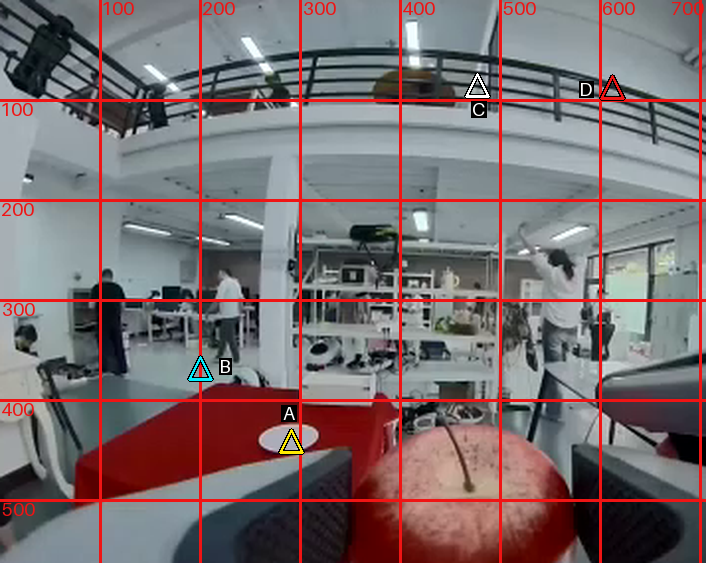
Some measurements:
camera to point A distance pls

78 cm

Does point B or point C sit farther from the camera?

point B

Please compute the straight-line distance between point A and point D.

437 cm

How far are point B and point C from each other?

549 cm

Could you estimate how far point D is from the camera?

227 cm

